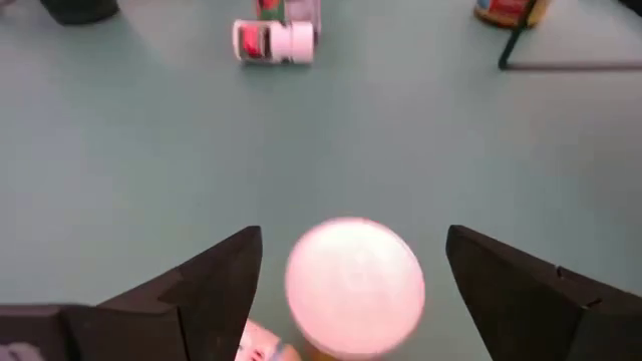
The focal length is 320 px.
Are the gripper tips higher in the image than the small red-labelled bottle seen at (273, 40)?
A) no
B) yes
A
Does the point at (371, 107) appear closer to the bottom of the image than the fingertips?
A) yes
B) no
B
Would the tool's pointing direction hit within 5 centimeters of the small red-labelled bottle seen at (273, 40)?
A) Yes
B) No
B
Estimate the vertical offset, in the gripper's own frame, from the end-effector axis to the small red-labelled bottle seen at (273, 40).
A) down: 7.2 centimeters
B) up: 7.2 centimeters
B
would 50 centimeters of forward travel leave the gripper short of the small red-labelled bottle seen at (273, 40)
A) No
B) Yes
A
